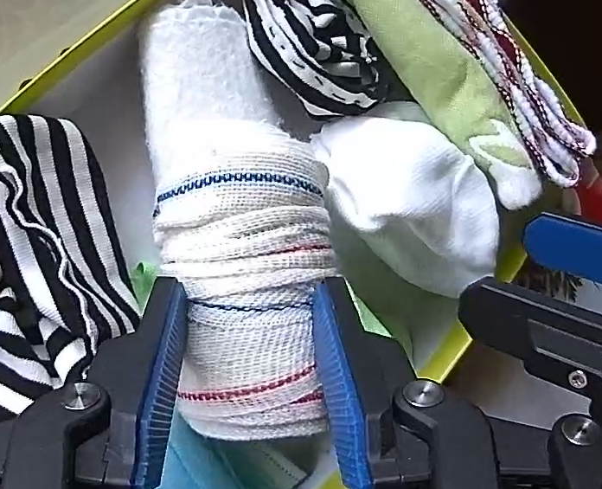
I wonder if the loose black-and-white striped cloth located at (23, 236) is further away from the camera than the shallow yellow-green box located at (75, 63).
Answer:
No
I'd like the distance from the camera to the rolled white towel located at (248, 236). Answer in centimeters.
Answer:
12.5 centimeters
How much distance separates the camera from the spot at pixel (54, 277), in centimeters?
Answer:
12.0 centimeters
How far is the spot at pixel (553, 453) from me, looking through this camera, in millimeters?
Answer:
75 millimeters
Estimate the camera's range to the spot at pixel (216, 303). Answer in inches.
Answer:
4.9 inches
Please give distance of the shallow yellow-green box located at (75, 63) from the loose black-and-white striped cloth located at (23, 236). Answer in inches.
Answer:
2.2 inches
